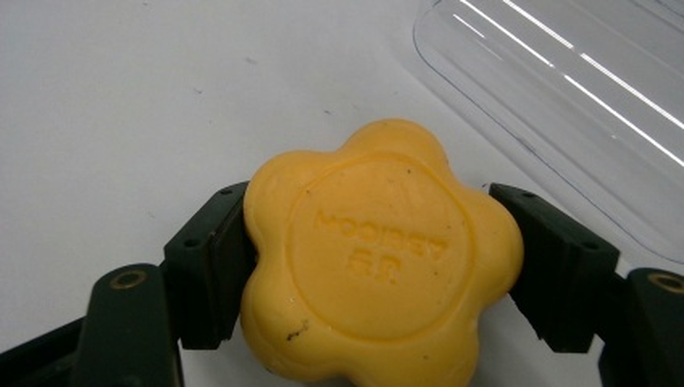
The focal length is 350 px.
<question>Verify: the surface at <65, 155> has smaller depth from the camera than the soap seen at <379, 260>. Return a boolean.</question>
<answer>False</answer>
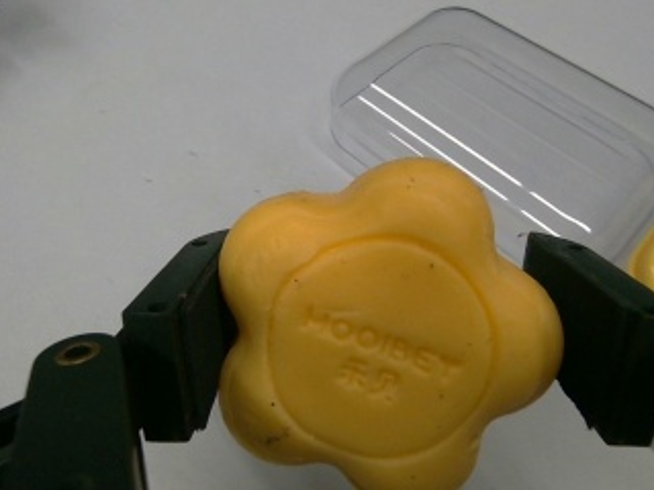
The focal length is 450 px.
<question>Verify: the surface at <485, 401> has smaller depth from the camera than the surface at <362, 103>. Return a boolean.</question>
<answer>True</answer>
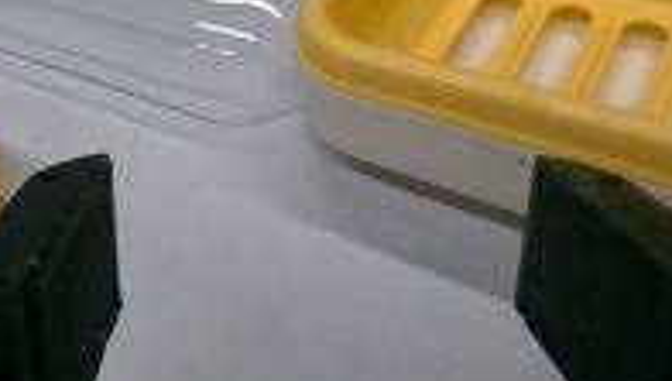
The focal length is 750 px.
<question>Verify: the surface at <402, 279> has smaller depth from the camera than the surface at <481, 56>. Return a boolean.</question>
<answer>True</answer>
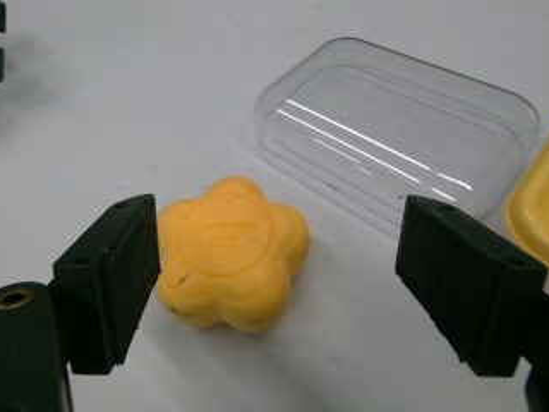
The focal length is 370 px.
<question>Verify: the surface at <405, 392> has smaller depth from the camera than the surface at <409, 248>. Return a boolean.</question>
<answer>False</answer>
